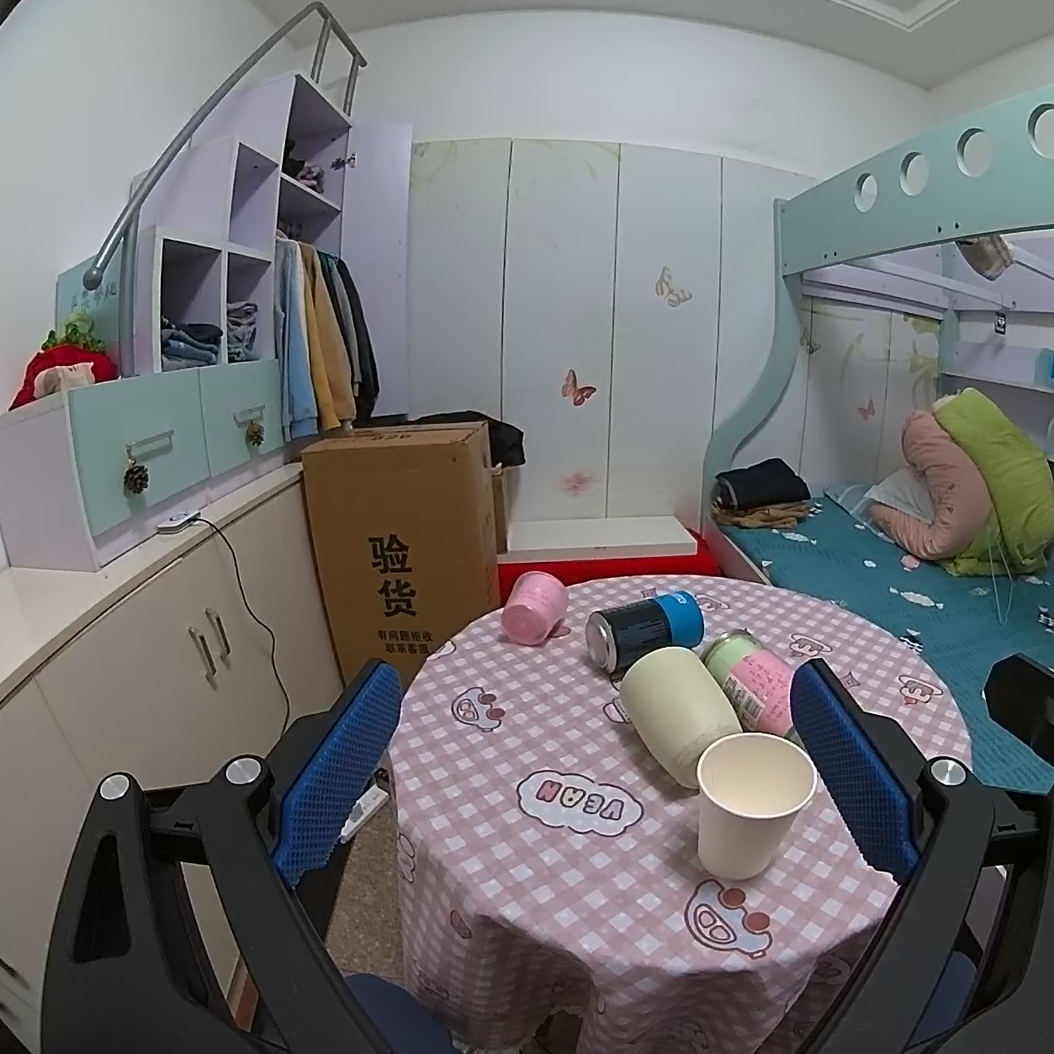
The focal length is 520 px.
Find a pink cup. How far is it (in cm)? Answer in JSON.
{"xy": [536, 606], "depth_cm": 56.5}
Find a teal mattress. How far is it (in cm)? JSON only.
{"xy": [839, 560], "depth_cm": 148.3}
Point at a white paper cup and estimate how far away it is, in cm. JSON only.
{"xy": [755, 781], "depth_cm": 29.2}
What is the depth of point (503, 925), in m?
0.25
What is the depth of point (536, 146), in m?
1.54
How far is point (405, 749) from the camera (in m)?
0.40
